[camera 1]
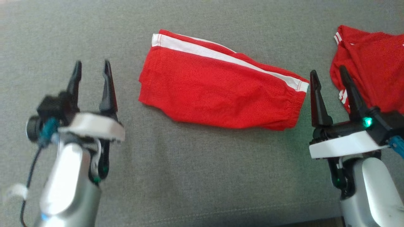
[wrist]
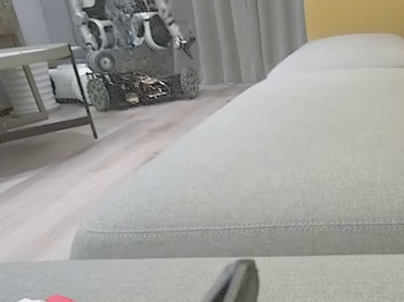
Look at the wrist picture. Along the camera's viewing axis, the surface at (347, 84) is 1229 mm out.
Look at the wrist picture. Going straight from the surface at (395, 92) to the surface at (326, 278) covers 825 mm.
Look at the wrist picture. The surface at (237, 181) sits 681 mm from the camera.
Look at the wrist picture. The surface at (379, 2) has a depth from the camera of 2618 mm.
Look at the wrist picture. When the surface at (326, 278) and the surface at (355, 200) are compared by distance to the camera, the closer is the surface at (326, 278).
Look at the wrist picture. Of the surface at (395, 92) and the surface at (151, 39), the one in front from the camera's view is the surface at (395, 92).
